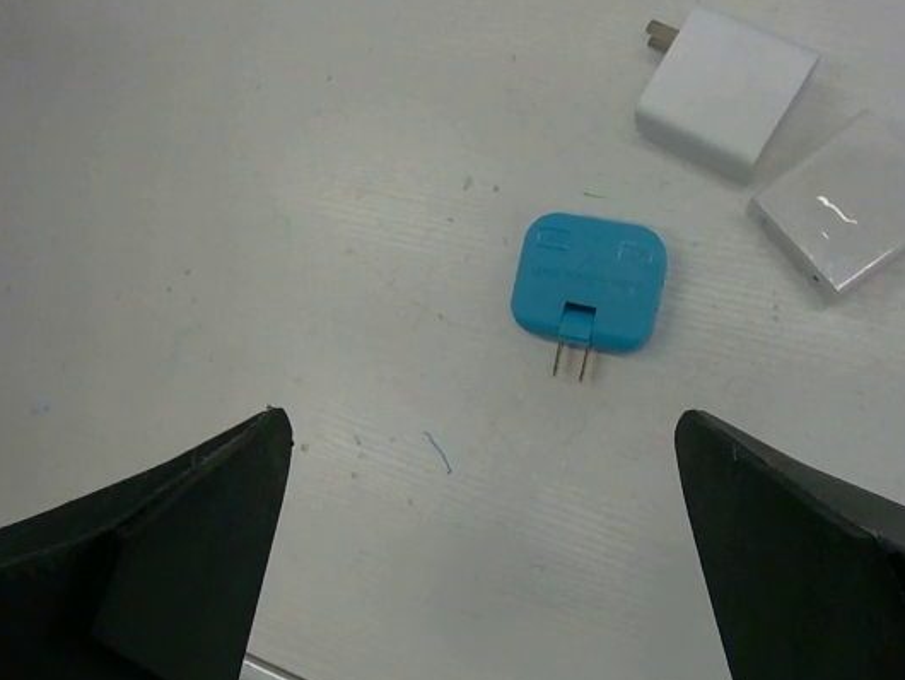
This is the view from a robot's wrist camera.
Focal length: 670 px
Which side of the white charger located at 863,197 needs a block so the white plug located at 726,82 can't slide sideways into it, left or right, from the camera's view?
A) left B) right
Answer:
A)
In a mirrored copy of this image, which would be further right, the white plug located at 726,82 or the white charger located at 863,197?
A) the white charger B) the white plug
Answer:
B)
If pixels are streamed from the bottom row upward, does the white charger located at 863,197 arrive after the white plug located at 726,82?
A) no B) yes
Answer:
A)
